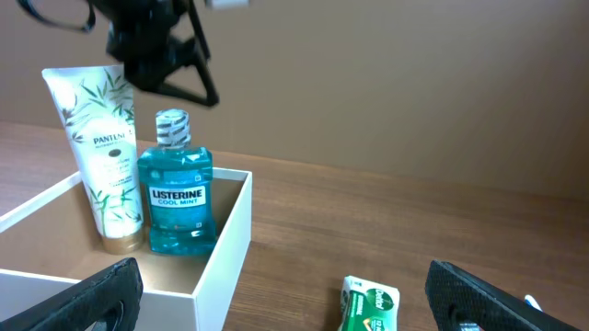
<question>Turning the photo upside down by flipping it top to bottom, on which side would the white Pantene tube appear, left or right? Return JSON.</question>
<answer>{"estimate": "left"}</answer>
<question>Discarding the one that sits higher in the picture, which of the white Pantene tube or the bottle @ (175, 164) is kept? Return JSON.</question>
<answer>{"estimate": "the bottle"}</answer>
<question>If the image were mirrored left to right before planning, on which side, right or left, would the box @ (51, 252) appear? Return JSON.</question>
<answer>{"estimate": "right"}</answer>
